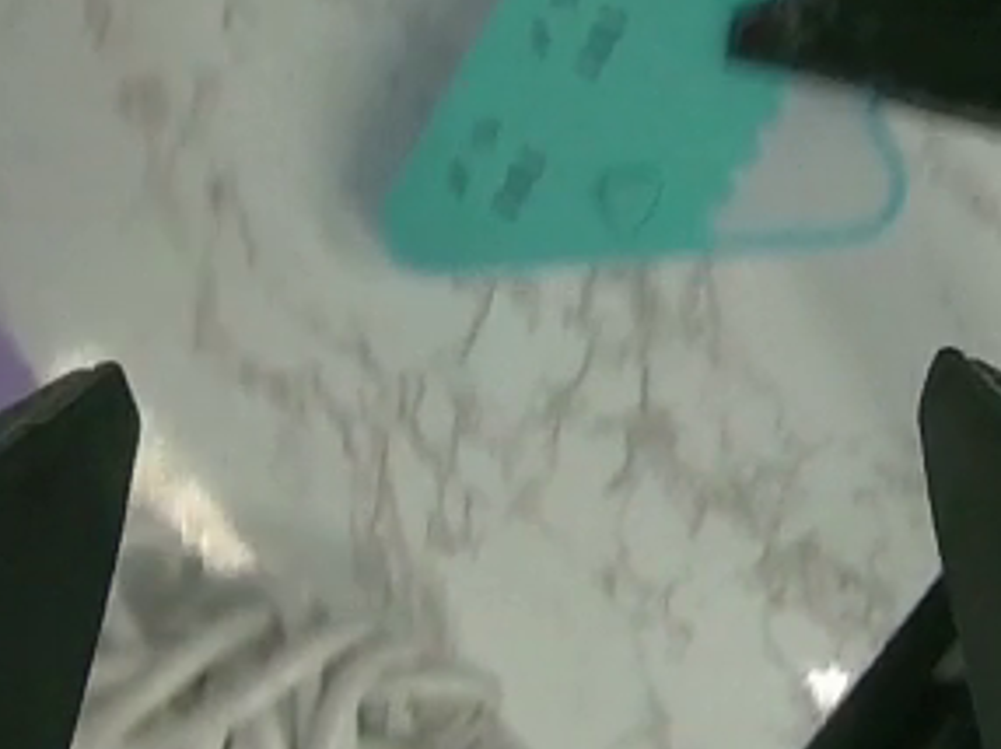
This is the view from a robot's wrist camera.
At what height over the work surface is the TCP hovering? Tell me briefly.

The drop is 21.8 cm.

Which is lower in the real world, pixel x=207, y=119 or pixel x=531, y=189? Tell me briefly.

It's pixel x=207, y=119.

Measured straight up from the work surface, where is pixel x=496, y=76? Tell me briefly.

Its height is 5.1 cm.

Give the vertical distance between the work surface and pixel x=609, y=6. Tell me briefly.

It's 6.8 cm up.

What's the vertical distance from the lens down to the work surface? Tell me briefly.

The camera is at 34.7 cm.

